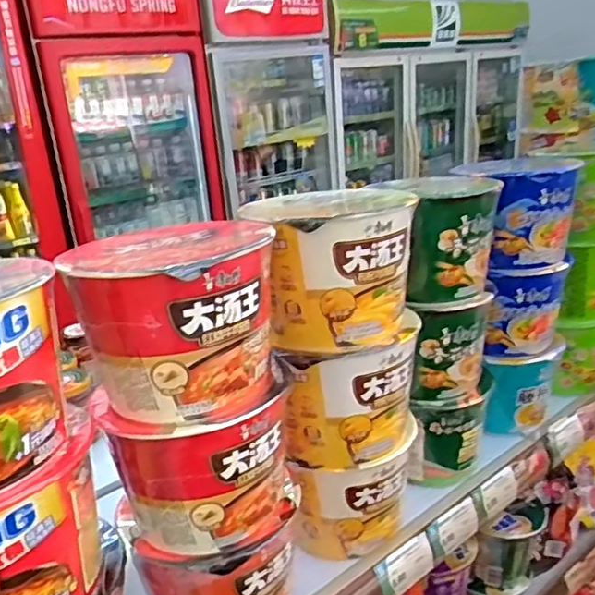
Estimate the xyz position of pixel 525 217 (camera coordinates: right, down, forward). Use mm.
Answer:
(232, -81, 623)

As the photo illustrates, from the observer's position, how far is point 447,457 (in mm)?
640

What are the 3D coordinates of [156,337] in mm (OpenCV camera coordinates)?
(-85, 24, 361)

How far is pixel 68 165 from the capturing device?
2259 mm

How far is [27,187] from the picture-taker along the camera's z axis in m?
2.276

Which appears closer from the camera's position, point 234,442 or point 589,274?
point 234,442

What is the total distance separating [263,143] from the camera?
2.873 metres

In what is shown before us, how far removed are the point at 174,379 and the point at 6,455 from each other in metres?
0.103

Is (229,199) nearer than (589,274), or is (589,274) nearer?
(589,274)

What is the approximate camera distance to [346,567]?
1.793 ft

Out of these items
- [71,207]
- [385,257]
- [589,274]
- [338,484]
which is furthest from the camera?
[71,207]

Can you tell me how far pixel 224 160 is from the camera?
2.675 metres

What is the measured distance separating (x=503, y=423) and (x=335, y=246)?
40.5 cm

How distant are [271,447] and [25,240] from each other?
7.272 feet

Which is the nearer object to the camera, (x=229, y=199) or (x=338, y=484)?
(x=338, y=484)

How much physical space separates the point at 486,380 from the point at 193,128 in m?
2.239

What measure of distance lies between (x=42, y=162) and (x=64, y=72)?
334 mm

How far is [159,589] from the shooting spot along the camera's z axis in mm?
443

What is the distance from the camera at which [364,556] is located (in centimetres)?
55.1

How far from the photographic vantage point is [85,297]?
373mm

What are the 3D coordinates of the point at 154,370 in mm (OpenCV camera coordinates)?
(-89, 46, 371)

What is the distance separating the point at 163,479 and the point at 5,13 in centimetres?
210.6

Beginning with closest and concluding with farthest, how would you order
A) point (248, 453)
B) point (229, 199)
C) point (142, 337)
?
point (142, 337)
point (248, 453)
point (229, 199)
